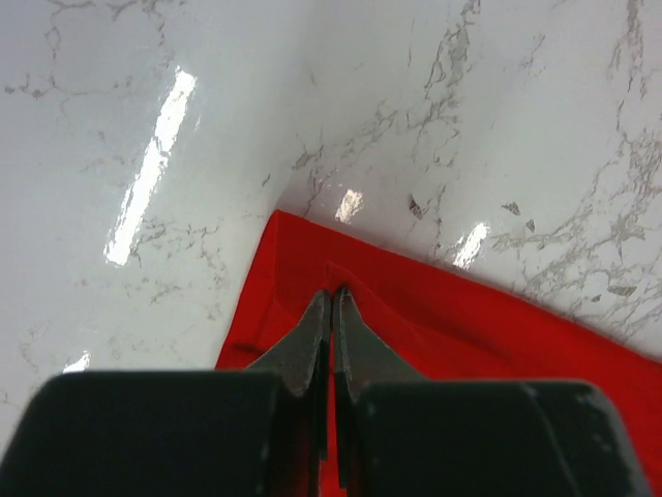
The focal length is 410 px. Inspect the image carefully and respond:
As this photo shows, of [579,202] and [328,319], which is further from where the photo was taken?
[579,202]

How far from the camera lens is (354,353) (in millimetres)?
89

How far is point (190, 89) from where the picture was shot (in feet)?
0.607

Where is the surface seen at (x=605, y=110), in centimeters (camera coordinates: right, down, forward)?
(15.8, -8.2, 23.6)

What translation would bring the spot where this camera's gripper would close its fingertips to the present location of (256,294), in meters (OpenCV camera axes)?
(-0.044, 0.007, 0.081)

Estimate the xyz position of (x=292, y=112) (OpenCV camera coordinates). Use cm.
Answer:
(-2.2, -6.8, 19.9)

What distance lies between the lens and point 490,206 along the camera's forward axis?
24.3cm

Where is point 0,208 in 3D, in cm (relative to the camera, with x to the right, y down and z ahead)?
(-15.7, -1.9, 18.7)

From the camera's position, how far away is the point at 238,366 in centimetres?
24.5

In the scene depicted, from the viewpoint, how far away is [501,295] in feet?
0.878

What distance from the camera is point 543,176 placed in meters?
0.243

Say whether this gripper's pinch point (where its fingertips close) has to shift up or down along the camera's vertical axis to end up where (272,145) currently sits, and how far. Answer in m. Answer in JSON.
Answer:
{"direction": "up", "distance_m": 0.071}

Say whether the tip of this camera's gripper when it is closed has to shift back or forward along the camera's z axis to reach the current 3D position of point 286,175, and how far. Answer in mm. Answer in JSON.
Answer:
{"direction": "forward", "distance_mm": 60}

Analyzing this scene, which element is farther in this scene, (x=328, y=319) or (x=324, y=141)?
(x=324, y=141)

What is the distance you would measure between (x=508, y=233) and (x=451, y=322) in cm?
6.7

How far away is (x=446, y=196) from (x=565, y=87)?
8.8cm

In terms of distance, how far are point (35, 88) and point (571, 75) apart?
0.266 metres

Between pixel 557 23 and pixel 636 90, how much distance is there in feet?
0.231

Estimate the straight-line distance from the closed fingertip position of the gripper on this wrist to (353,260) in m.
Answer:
0.084

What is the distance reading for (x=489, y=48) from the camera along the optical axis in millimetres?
207

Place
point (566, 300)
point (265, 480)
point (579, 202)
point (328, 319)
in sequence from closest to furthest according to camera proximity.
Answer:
point (265, 480)
point (328, 319)
point (579, 202)
point (566, 300)

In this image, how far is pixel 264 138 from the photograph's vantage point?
0.657 feet

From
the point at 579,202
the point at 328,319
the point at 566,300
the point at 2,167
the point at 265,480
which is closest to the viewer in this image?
the point at 265,480

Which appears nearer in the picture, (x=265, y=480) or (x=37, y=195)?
(x=265, y=480)

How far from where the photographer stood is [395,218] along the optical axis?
0.765ft

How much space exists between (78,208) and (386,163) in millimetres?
156

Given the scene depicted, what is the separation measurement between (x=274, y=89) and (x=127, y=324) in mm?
148
